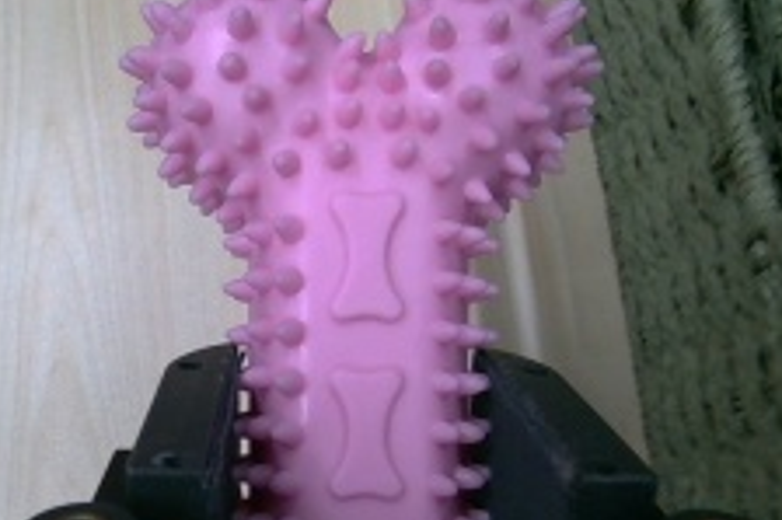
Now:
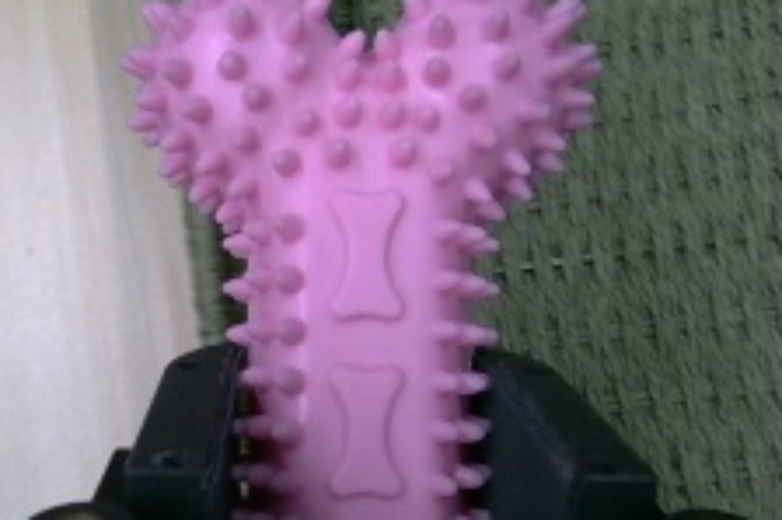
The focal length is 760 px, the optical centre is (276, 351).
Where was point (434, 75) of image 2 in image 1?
moved
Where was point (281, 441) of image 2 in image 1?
moved
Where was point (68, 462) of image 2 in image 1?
hidden
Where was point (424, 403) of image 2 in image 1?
moved
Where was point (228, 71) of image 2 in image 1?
moved
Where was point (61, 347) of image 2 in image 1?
hidden
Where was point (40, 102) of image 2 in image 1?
out of view
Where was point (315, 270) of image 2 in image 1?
moved
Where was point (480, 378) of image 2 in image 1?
on the gripper
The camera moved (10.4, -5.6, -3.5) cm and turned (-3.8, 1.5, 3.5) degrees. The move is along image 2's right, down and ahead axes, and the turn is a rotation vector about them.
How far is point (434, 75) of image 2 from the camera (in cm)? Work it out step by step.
Match in image 1: it moved, so can't triangulate
Depth ≈ 7.6 cm
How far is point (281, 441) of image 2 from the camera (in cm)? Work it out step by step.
Match in image 1: it moved, so can't triangulate
Depth ≈ 7.8 cm
